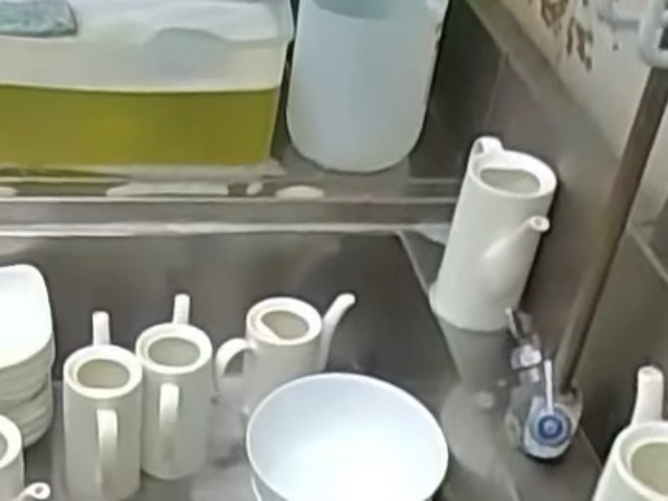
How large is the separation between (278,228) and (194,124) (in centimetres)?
14.3

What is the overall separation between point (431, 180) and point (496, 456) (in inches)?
13.74

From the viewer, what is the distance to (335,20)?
3.567 ft

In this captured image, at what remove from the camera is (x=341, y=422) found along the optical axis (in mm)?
1077

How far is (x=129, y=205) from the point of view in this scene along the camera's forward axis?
1.075 m

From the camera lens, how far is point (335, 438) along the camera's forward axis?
108.4 cm

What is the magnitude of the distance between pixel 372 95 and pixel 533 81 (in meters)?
0.163

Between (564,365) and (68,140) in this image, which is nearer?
(564,365)

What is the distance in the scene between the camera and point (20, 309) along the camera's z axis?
102.0 centimetres

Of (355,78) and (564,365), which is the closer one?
(564,365)

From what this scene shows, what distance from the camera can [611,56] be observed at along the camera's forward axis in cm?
100.9

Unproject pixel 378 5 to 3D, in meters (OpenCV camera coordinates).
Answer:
(0.042, -0.248, 1.105)

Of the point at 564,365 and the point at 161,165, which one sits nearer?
the point at 564,365

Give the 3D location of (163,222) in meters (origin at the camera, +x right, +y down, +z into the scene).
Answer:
(-0.181, -0.030, 1.090)

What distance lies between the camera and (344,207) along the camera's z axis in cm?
113.7

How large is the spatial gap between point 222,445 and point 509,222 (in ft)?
1.335

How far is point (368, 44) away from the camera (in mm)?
1109

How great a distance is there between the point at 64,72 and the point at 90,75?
1.03 inches

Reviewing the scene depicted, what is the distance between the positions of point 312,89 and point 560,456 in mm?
480

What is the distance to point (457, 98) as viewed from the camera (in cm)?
114.3

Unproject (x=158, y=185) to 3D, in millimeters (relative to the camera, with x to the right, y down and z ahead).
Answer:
(-186, -69, 1090)
